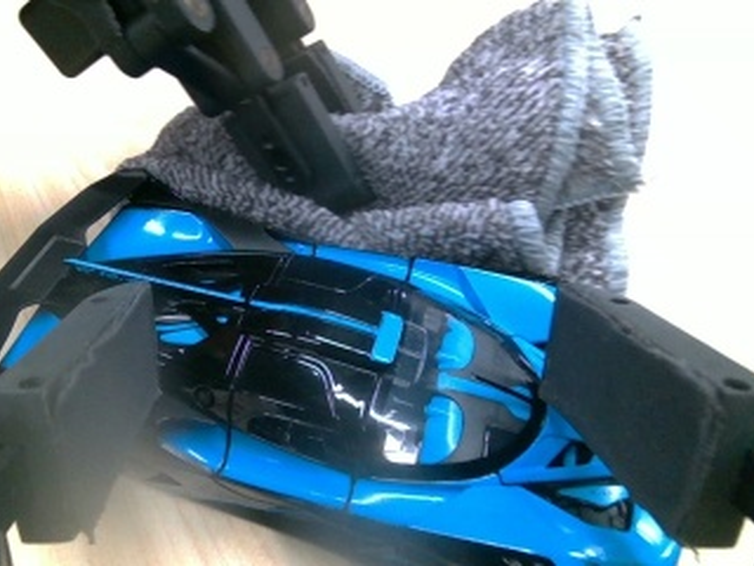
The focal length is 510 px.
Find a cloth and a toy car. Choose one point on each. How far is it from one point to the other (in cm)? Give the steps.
Cloth: pixel (498, 161), depth ≈ 11.8 cm
Toy car: pixel (349, 409), depth ≈ 9.3 cm
Offset in the image plane ≈ 6.3 cm
Depth offset = 11.8 - 9.3 = 2.5 cm
Distance = √(offset in the image plane² + depth offset²) = √(6.3² + 2.5²) = 6.8 cm
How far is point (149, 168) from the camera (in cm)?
13.6
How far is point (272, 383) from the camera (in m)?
0.096
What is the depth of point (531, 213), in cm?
11.5
